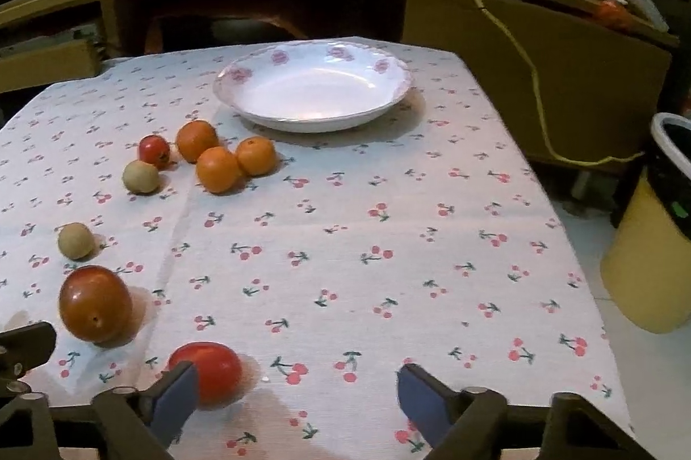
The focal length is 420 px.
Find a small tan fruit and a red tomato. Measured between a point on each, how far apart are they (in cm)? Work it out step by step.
Small tan fruit: pixel (76, 240), depth ≈ 24.7 cm
Red tomato: pixel (218, 366), depth ≈ 18.1 cm
Offset in the image plane ≈ 12.6 cm
Depth offset = 24.7 - 18.1 = 6.6 cm
Straight-line distance = sqrt(offset in the image plane^2 + depth offset^2) = sqrt(12.6^2 + 6.6^2) = 14.2 cm
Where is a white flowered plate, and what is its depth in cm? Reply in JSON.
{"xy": [303, 84], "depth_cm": 39.0}
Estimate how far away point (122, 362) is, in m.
0.21
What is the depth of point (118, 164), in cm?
33.0
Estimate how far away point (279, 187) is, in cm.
29.7
